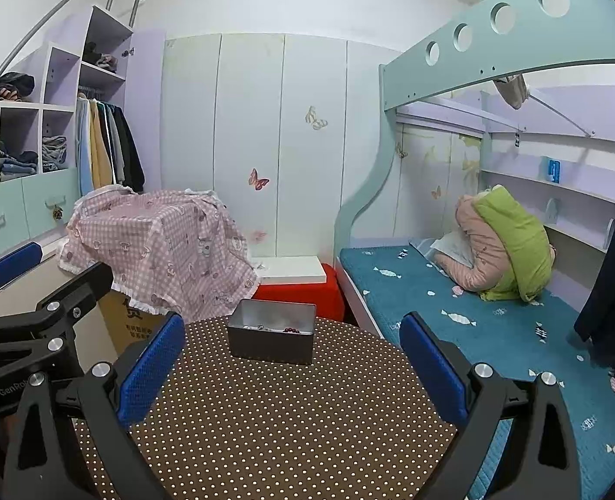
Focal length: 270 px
whats closer to the camera the round desk @ (292, 425) or the blue bed @ (466, 312) round desk
Distance of the red box @ (299, 295) from the lens, in cm? Number only. 147
how far away is pixel (359, 305) from the camera in this shot
In cm, please. Number only. 127
